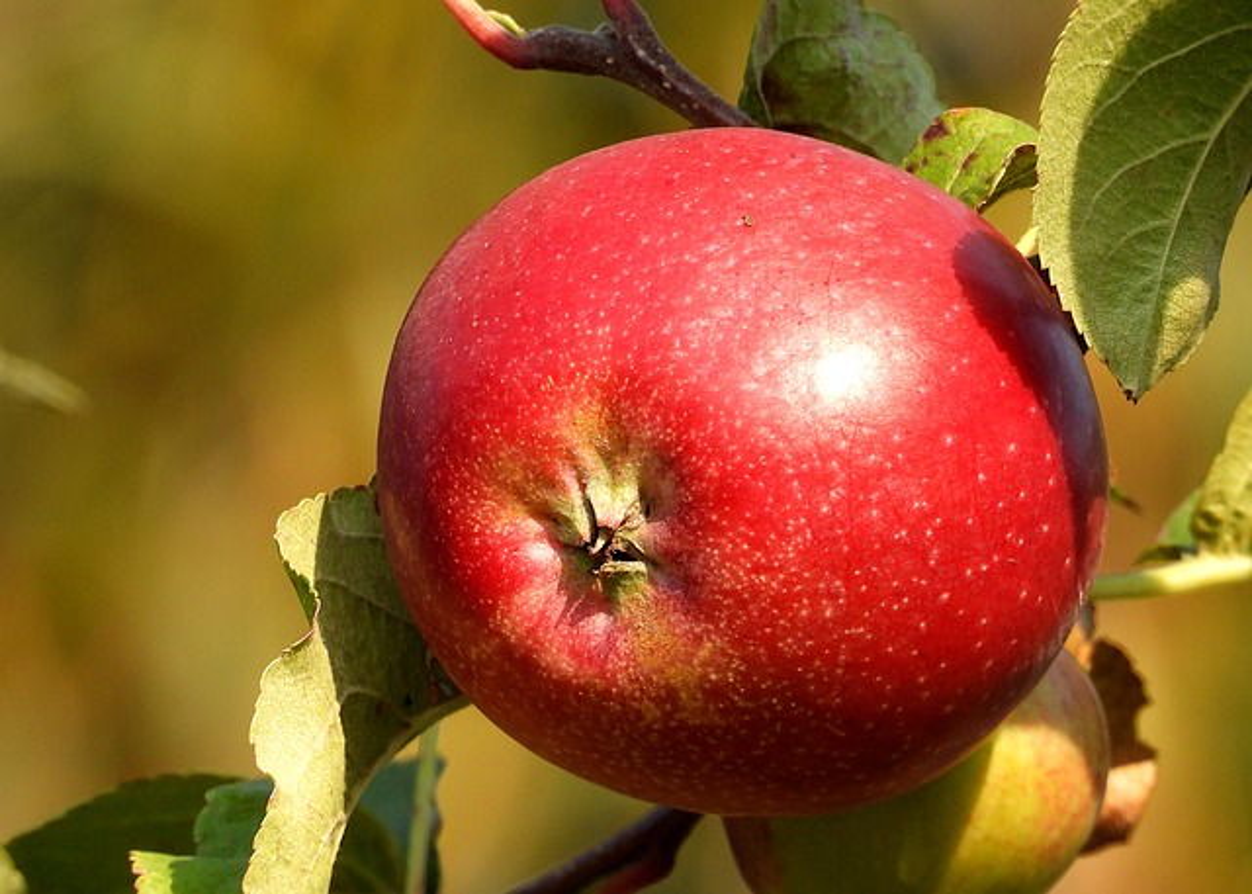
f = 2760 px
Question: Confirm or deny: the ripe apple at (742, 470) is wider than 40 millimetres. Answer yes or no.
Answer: yes

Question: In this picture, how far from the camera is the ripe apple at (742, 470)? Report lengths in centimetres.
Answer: 26.1 centimetres

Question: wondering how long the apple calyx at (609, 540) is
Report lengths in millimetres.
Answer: 11 millimetres

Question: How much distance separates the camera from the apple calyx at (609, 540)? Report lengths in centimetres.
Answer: 27.0 centimetres

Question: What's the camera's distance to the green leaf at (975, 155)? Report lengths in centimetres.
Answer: 31.1 centimetres

